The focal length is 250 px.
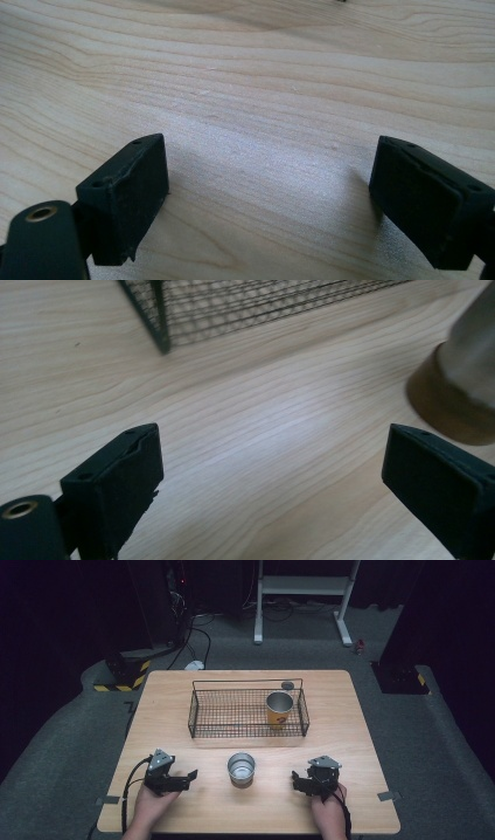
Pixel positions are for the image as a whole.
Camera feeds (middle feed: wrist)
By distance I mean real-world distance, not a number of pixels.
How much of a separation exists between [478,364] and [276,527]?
5.48 inches

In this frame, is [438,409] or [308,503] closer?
[308,503]

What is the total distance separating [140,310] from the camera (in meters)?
0.206

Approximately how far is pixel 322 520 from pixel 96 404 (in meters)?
0.145

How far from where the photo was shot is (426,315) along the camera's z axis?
0.254 meters

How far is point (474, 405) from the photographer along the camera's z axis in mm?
144

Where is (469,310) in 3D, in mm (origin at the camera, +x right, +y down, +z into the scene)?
(124, -61, 141)

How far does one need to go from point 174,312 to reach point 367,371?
163 mm

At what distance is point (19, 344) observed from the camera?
0.561ft

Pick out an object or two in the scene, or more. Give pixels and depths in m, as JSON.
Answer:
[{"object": "cup", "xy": [461, 391], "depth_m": 0.147}]

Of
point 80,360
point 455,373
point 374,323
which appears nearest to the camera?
point 455,373

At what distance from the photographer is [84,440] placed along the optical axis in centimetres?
13.8

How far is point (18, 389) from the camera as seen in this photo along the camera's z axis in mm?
151

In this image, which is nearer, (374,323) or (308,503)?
(308,503)

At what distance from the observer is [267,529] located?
0.404ft

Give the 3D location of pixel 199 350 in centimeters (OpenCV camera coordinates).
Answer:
(-3.6, -5.2, 18.7)

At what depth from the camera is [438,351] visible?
0.163 m

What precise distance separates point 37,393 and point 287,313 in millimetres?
196
